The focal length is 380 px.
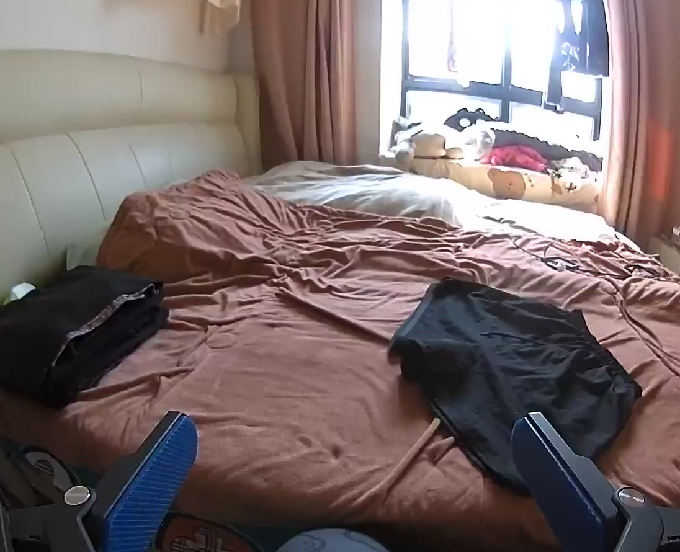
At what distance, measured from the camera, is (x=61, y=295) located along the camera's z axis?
42.8cm

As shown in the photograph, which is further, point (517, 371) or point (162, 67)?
point (162, 67)

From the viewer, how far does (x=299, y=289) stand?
2.516 feet

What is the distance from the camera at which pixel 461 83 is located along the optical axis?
2.171 metres

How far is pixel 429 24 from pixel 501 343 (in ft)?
7.657

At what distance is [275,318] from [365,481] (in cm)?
37.5

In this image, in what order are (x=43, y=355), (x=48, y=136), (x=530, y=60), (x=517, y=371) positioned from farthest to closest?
(x=530, y=60)
(x=48, y=136)
(x=517, y=371)
(x=43, y=355)

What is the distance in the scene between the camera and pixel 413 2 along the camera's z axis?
2000 millimetres

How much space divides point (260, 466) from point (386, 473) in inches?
4.84

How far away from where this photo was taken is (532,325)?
1.840 feet

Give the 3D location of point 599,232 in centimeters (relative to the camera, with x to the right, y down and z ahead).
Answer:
(94.2, -17.5, 115.5)

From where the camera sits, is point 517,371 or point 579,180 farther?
point 579,180

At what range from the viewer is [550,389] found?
0.402 meters

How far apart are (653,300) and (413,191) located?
87.5 centimetres

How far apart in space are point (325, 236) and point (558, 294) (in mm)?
634

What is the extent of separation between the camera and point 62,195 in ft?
2.508

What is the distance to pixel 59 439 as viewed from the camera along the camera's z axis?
37.6 centimetres

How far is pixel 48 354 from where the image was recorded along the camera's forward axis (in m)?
0.350

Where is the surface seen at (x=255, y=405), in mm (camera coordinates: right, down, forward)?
(-100, 152, 426)

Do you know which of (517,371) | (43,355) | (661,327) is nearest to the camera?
(43,355)

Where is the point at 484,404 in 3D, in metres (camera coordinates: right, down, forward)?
(0.170, 0.150, 0.410)

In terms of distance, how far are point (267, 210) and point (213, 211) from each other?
22.3 centimetres

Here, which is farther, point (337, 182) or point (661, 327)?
point (337, 182)
